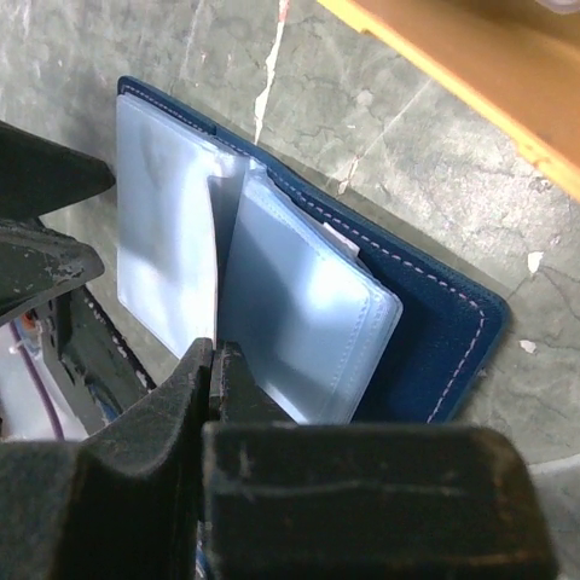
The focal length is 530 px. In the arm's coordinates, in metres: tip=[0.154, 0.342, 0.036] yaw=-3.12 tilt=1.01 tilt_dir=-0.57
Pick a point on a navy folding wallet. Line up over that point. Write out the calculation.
Navy folding wallet: at (452, 323)
Spot straight below the gripper: (261, 338)
Gap right in the picture ≈ 0.054 m
Gap up in the picture ≈ 0.023 m
Picture right, in the arm's axes = (cos(yaw), sin(yaw)) = (cos(-3.12), sin(-3.12)) = (-1.000, -0.022)
Picture up, in the arm's axes = (-sin(yaw), cos(yaw)) = (0.022, -1.000)
Move = gap right × picture right + gap up × picture up = 0.054 × (-1.000, -0.022) + 0.023 × (0.022, -1.000) = (-0.053, -0.024) m
Goal = tip + move = (0.154, 0.342) + (-0.053, -0.024) = (0.101, 0.318) m
Distance to move = √((-0.053)² + (-0.024)²) = 0.058 m
Lined up already (within 0.02 m)? 0.058 ≥ 0.02, so no
